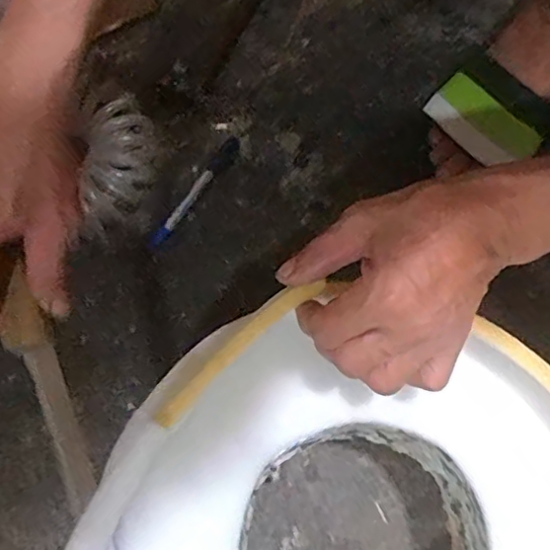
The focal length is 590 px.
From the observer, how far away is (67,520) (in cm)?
43.8

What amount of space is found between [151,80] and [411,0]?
0.285 m

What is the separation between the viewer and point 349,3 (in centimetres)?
62.2

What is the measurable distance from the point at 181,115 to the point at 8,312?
0.279m

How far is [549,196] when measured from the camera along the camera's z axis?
29.3cm

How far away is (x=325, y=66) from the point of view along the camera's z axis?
588mm

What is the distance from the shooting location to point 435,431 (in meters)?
0.372

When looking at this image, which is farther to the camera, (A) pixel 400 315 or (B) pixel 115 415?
(B) pixel 115 415

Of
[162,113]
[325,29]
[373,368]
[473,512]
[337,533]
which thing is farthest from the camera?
[325,29]

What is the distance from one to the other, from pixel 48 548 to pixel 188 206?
29.1 cm

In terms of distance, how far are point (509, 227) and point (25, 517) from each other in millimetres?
396

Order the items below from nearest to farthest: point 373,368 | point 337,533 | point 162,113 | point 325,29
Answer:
point 373,368
point 337,533
point 162,113
point 325,29

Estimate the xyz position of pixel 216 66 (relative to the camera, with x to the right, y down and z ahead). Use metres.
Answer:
(-0.058, -0.207, 0.583)

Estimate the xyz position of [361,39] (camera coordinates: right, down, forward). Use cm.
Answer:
(8.9, -24.1, 59.9)

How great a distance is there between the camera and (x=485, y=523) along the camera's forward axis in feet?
1.162

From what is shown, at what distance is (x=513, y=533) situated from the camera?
13.82 inches

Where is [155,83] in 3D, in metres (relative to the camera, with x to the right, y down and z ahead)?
(-0.113, -0.181, 0.558)

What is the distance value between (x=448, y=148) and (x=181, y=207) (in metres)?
0.246

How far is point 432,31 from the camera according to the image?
0.597 m

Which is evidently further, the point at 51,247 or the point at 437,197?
the point at 51,247

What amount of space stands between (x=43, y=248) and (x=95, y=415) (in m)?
0.178

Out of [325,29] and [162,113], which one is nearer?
[162,113]

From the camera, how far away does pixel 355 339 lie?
12.08 inches
